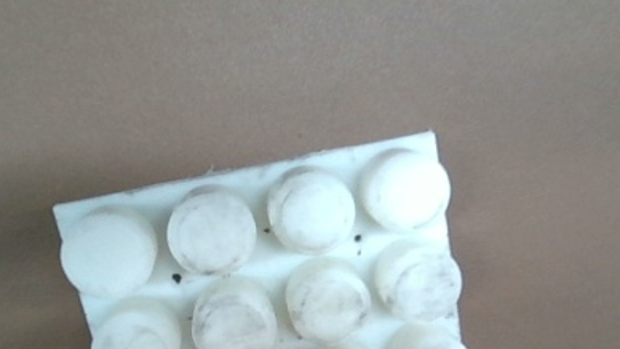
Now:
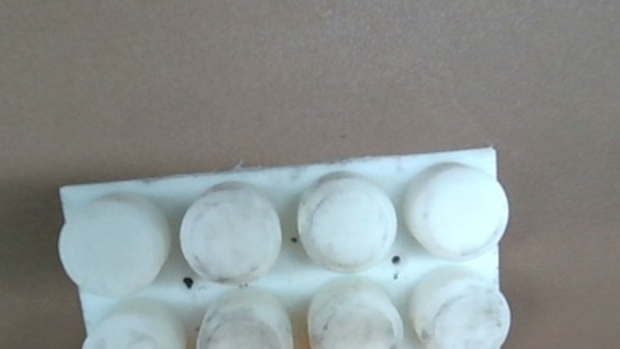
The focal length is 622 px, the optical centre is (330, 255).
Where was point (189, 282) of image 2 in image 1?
[177, 278]
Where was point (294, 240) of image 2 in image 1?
[267, 231]
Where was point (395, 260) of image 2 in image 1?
[357, 238]
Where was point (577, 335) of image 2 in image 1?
[522, 287]
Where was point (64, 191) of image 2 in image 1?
[57, 209]
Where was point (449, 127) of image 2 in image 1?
[392, 117]
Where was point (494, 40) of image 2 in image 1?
[423, 37]
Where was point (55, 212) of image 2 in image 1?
[49, 228]
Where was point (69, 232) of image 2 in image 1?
[68, 246]
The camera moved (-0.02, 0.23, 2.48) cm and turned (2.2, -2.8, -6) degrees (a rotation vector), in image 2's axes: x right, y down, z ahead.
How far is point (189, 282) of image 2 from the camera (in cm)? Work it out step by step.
In image 1: (177, 278)
Lens distortion: small
Corrected for the turn = (177, 278) rotated by (-2.2, 2.8, 6) degrees = (206, 287)
Disparity in x = 206 - 189 = 17 px
Pixels from centre = 206 - 330 = -124 px
Depth = (focal length * move right - pixels from centre * move ahead) / disparity = (622 * (-0.02) - (-124) * 2.48) / 17 = (-12.44 - (-307.52)) / 17 = 295.08 / 17 = 17.4 cm
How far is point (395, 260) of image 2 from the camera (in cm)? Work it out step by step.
In image 1: (357, 238)
Lens distortion: small
Corrected for the turn = (357, 238) rotated by (-2.2, 2.8, 6) degrees = (388, 266)
Disparity in x = 388 - 395 = -7 px, too small to triangulate
Depth by eye ~ 17.4 cm
